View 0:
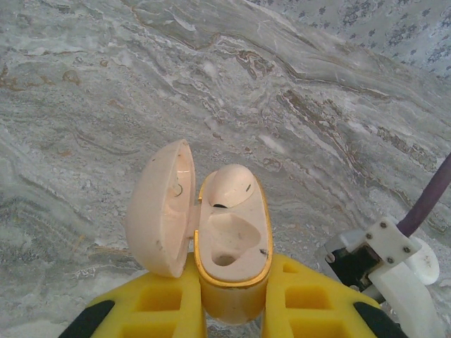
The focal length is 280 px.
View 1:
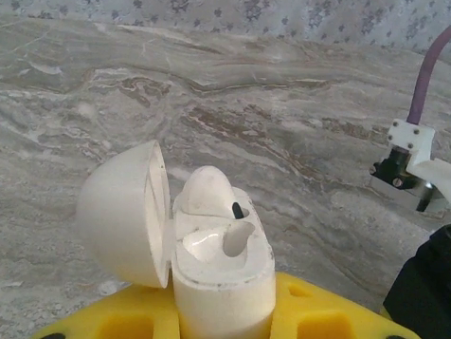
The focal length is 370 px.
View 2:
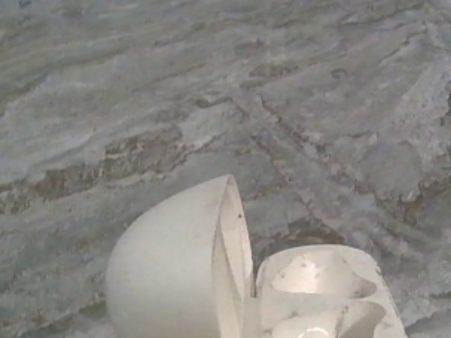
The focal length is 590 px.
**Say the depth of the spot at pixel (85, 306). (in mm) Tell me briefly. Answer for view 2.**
Close to 285 mm.

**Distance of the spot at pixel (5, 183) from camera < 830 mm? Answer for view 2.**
Yep.

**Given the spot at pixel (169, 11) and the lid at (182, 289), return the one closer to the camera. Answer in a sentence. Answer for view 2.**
The lid at (182, 289) is nearer the lens.

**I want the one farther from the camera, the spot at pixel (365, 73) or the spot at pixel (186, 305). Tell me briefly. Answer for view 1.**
The spot at pixel (365, 73), by depth.

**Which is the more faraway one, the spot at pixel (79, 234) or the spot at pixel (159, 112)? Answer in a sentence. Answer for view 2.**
The spot at pixel (159, 112) is farther.

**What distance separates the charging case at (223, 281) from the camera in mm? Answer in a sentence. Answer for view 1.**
The depth is 66 mm.

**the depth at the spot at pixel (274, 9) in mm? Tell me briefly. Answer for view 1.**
537 mm.

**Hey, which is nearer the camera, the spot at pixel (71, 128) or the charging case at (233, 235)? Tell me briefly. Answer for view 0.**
Closer: the charging case at (233, 235)

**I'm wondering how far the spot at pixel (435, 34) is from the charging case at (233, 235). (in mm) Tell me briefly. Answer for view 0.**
~627 mm

